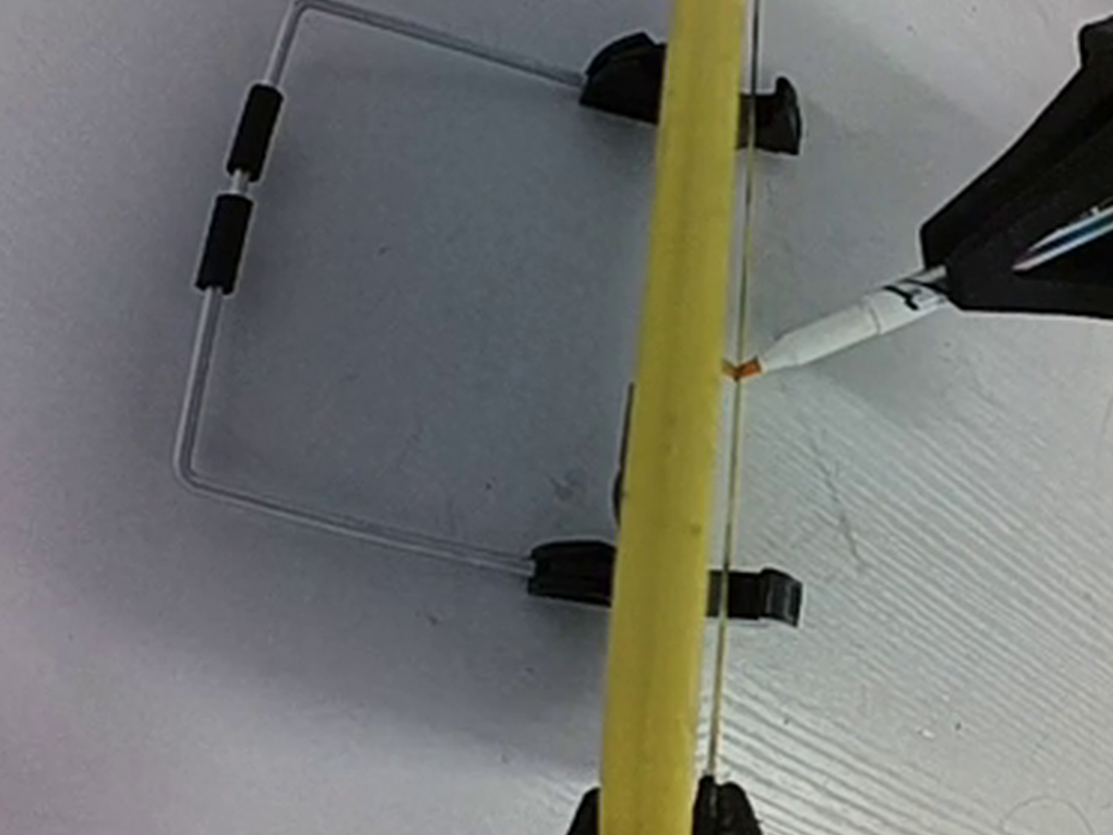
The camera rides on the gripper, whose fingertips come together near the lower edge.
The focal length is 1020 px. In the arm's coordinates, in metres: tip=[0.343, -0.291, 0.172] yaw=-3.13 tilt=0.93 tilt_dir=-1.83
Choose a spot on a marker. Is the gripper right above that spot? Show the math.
Marker: at (908, 299)
Where the gripper would land: (459, 769)
Gap right in the picture ≈ 0.089 m
Gap up in the picture ≈ 0.110 m
Picture right, in the arm's axes = (cos(yaw), sin(yaw)) = (cos(-3.13), sin(-3.13)) = (-1.000, -0.012)
Picture up, in the arm's axes = (-sin(yaw), cos(yaw)) = (0.012, -1.000)
Move = gap right · picture right + gap up · picture up = 0.089 · (-1.000, -0.012) + 0.110 · (0.012, -1.000) = (-0.088, -0.111) m
New position = tip + move = (0.343, -0.291) + (-0.088, -0.111) = (0.255, -0.402) m
Length of the move = √((-0.088)² + (-0.111)²) = 0.142 m
Lined up (within 0.02 m)? 0.142 ≥ 0.02, so no
